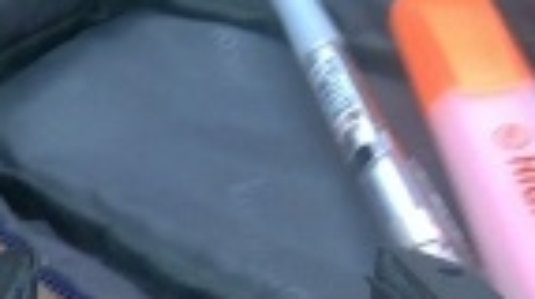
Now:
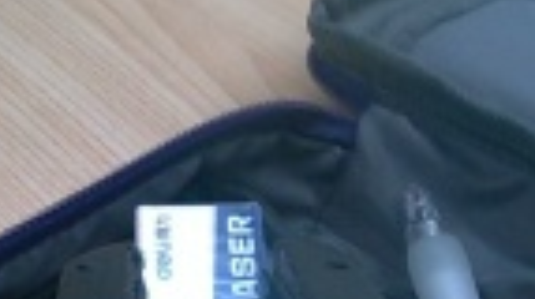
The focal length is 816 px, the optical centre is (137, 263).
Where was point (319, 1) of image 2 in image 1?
out of view
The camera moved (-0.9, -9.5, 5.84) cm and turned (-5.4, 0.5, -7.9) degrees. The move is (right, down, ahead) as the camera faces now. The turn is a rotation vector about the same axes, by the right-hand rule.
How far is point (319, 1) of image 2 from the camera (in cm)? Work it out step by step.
Same point in image 1: out of view, so can't triangulate
Depth ≈ 20.0 cm
